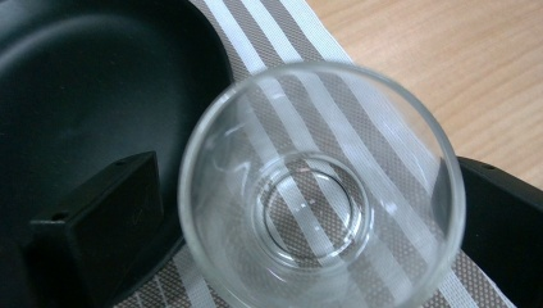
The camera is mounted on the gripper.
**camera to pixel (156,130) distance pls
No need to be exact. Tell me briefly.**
About 17 cm from the camera.

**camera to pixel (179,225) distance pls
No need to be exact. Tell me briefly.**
About 13 cm from the camera.

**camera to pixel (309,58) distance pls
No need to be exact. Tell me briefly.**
About 18 cm from the camera.

